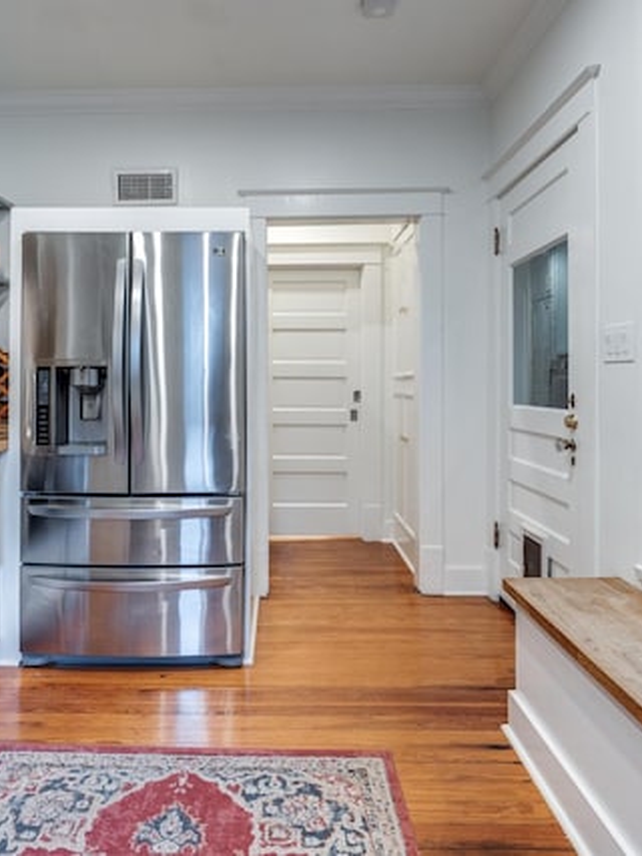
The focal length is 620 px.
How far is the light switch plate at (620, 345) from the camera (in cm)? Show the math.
Edges: (618, 322), (618, 363)
Actual size ≈ 13.6 cm
Apparent size = 363 - 322 = 41 px
Distance from the camera = focal length * actual size / apparent size = 620 * 13.6 / 41 = 205.7 cm
